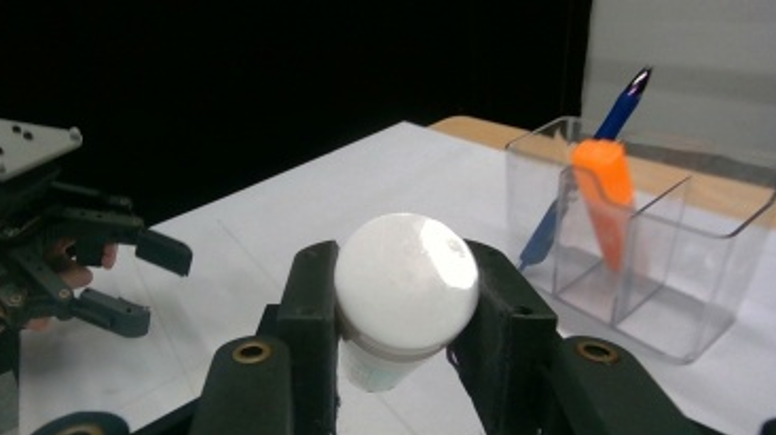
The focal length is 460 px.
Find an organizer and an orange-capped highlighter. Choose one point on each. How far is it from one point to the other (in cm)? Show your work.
Organizer: pixel (664, 298), depth ≈ 24.0 cm
Orange-capped highlighter: pixel (599, 153), depth ≈ 24.3 cm
Difference in the image plane ≈ 8.4 cm
Depth difference = 24.3 − 24.0 = 0.3 cm
Straight-line distance = √(difference in the image plane² + depth difference²) = √(8.4² + 0.3²) = 8.4 cm
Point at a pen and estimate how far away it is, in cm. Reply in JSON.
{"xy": [538, 248], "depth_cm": 30.4}
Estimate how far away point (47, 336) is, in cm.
37.6
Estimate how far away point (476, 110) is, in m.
1.471
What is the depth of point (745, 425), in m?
0.219
